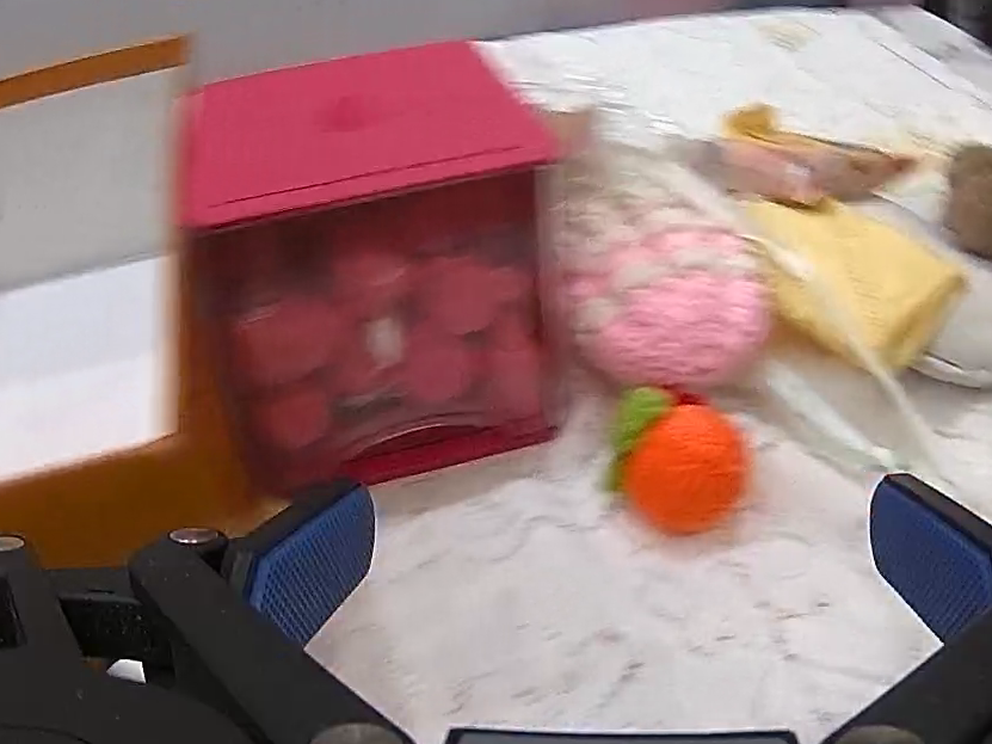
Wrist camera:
Q1. To crop away whatever lies beyond the orange knitted ball, on the side opposite the grey slipper, which edge of the image would you trim, right or left?
[A] left
[B] right
A1. A

Q2. Scanning the photo from the right edge inward, does the grey slipper show up later than the orange knitted ball?
[A] yes
[B] no
A2. B

Q3. Suppose a robot must pull the pink knitted toy, not push it, so it ends up further off-centre in the image. Which side of the pink knitted toy should the gripper hold, right or left?
[A] left
[B] right
A3. B

Q4. If you crop this photo from the bottom edge upward, is the orange knitted ball the last of the two to be cut away, compared with the pink knitted toy?
[A] yes
[B] no
A4. B

Q5. On which side should I place a label so it stays clear of the yellow cloth at (x=861, y=278), right or left?
[A] right
[B] left
A5. B

Q6. If this photo were flipped upside down, would the orange knitted ball appear below the pink knitted toy?
[A] no
[B] yes
A6. A

